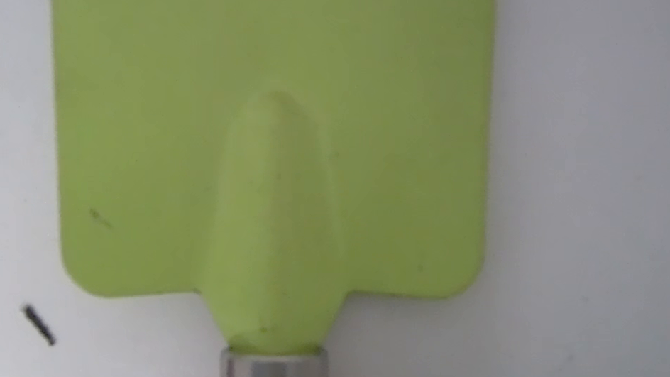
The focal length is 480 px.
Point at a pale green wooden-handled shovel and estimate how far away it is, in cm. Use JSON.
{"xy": [271, 65], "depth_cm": 7.9}
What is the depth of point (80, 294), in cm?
9.6
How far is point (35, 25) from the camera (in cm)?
9.0
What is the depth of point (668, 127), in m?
0.077
